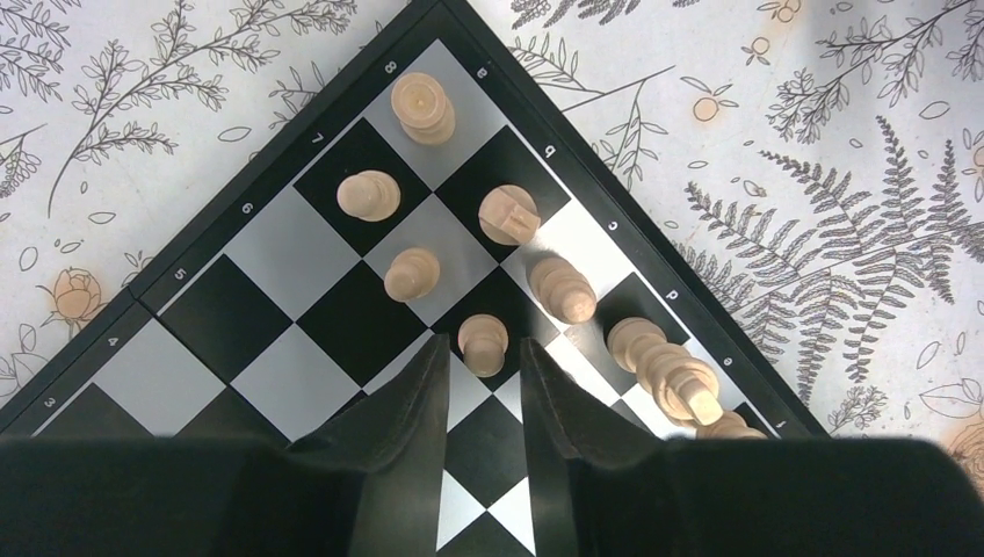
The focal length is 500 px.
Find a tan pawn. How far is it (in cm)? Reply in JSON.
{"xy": [421, 103], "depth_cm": 12.5}
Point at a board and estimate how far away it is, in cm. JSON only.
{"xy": [254, 333], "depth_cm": 16.6}
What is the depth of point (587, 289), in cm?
12.6
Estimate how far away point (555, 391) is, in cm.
9.9
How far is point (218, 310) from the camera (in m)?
0.164
